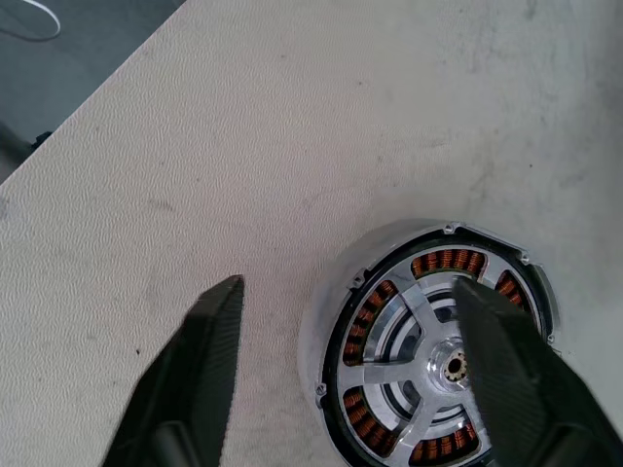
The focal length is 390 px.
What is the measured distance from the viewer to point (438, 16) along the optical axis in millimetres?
179

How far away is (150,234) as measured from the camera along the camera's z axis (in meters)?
0.146

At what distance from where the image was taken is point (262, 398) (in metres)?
0.158

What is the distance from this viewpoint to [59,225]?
0.446 feet

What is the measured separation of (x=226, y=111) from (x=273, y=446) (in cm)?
13.9

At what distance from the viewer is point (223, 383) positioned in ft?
0.268

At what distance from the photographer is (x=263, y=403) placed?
0.159 meters

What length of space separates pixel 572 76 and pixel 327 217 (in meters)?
0.158

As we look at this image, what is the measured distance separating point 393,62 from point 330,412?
14.8 cm

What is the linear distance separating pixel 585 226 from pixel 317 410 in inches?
6.98

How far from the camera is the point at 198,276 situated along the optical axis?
0.151 m

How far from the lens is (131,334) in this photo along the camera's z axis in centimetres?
14.5

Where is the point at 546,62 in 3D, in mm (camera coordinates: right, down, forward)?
(127, -90, 197)

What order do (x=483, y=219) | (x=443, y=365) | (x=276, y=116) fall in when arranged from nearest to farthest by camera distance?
(x=443, y=365) < (x=276, y=116) < (x=483, y=219)

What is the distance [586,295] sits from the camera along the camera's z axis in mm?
206

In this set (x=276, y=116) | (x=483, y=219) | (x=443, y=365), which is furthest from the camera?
(x=483, y=219)

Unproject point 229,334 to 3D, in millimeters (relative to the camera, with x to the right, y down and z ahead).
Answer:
(-17, 23, 87)

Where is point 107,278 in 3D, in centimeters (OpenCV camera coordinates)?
(-7.3, 1.6, 14.2)

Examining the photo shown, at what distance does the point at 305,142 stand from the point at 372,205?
4.1cm

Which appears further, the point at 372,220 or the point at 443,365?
the point at 372,220

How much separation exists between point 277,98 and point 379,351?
0.106 meters

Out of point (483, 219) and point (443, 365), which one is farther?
point (483, 219)

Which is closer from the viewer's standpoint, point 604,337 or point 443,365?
point 443,365
